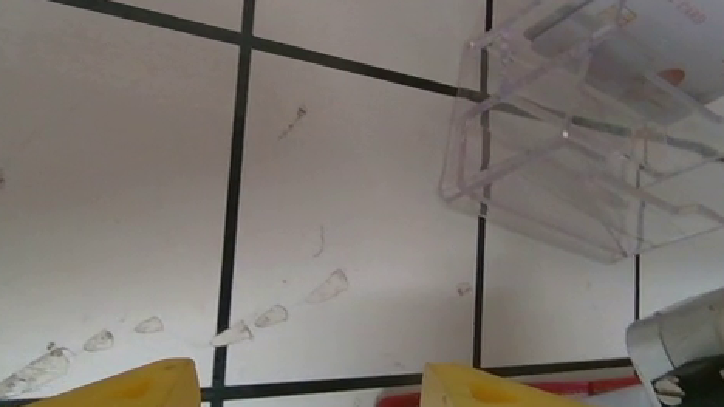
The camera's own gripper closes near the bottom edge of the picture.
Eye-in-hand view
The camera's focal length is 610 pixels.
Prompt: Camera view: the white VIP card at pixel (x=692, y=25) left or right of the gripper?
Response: Right

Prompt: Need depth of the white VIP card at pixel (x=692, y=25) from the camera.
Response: Roughly 20.2 cm

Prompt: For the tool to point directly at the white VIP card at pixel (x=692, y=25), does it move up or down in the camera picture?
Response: Up

